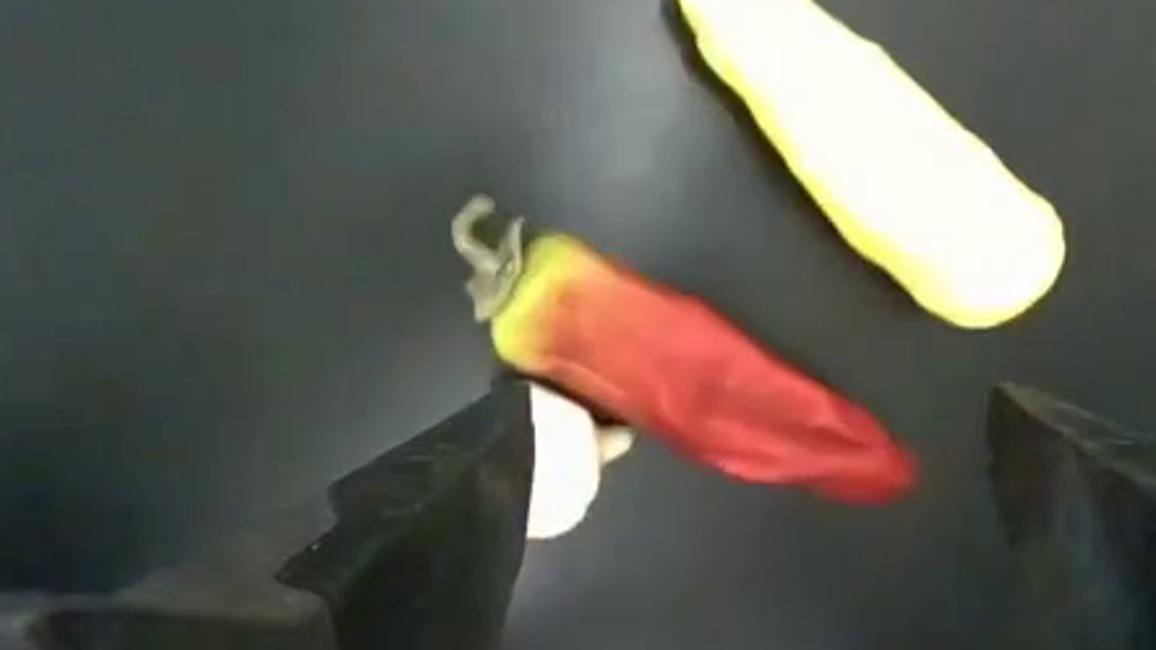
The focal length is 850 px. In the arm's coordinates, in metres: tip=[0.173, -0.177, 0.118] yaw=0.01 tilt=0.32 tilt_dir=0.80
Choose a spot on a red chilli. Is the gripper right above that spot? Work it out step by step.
Red chilli: at (695, 382)
Spot straight below the gripper: (644, 304)
Offset right in the picture ≈ 0.013 m
Offset up in the picture ≈ -0.020 m
Picture right, in the arm's axes = (cos(yaw), sin(yaw)) = (cos(0.01), sin(0.01)) = (1.000, 0.010)
Picture up, in the arm's axes = (-sin(yaw), cos(yaw)) = (-0.010, 1.000)
Move = offset right × picture right + offset up × picture up = 0.013 × (1.000, 0.010) + (-0.020) × (-0.010, 1.000) = (0.013, -0.020) m
New position = tip + move = (0.173, -0.177) + (0.013, -0.020) = (0.186, -0.197) m
Distance to move = √(0.013² + (-0.020)²) = 0.024 m
Lined up (within 0.02 m)? 0.024 ≥ 0.02, so no
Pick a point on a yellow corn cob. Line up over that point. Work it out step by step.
Yellow corn cob: at (870, 137)
Spot straight below the gripper: (644, 304)
Offset right in the picture ≈ 0.057 m
Offset up in the picture ≈ 0.039 m
Picture right, in the arm's axes = (cos(yaw), sin(yaw)) = (cos(0.01), sin(0.01)) = (1.000, 0.010)
Picture up, in the arm's axes = (-sin(yaw), cos(yaw)) = (-0.010, 1.000)
Move = offset right × picture right + offset up × picture up = 0.057 × (1.000, 0.010) + 0.039 × (-0.010, 1.000) = (0.057, 0.040) m
New position = tip + move = (0.173, -0.177) + (0.057, 0.040) = (0.230, -0.137) m
Distance to move = √(0.057² + 0.040²) = 0.070 m
Lined up to begin with (within 0.02 m)? 0.070 ≥ 0.02, so no
